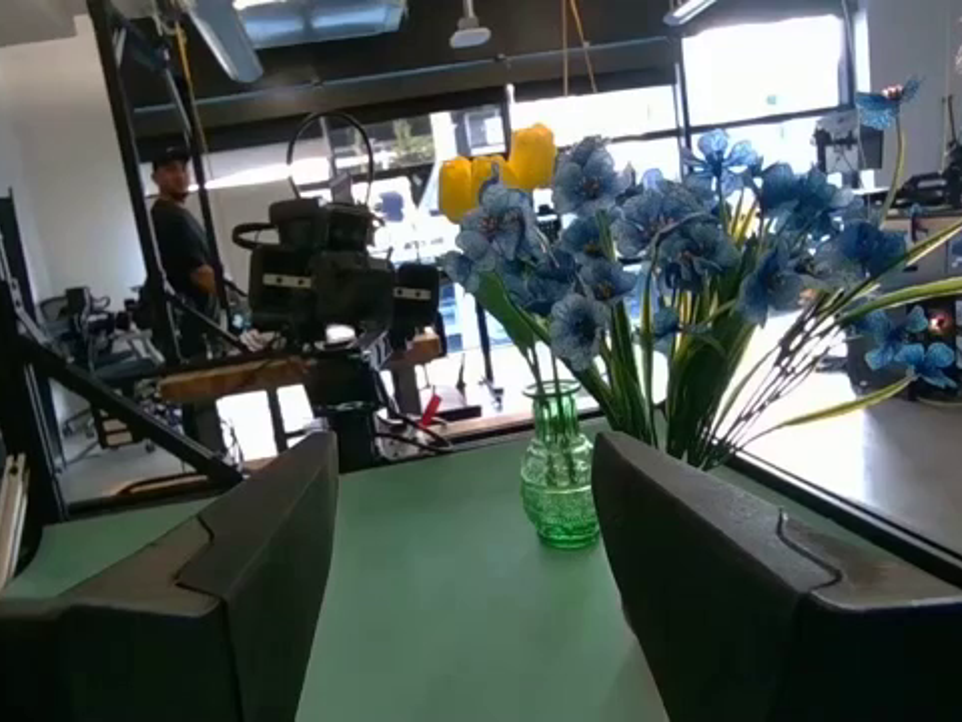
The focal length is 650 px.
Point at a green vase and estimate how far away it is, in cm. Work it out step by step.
Location: (554, 464)
Edges: (550, 384), (563, 548)
Size in pixels = √((563 - 550)² + (548 - 384)²) = 165 px
Actual size ≈ 13.6 cm
Distance from the camera = focal length · actual size / size in pixels = 650 · 13.6 / 165 = 53.6 cm
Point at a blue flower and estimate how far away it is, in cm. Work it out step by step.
Location: (580, 313)
Edges: (564, 360), (587, 297)
Size in pixels = √((587 - 564)² + (360 - 297)²) = 67 px
Actual size ≈ 2.8 cm
Distance from the camera = focal length · actual size / size in pixels = 650 · 2.8 / 67 = 27.2 cm
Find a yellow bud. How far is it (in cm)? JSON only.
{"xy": [532, 161], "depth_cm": 43.2}
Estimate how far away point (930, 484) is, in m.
2.195
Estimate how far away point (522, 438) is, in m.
0.813
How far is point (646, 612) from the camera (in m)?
0.089
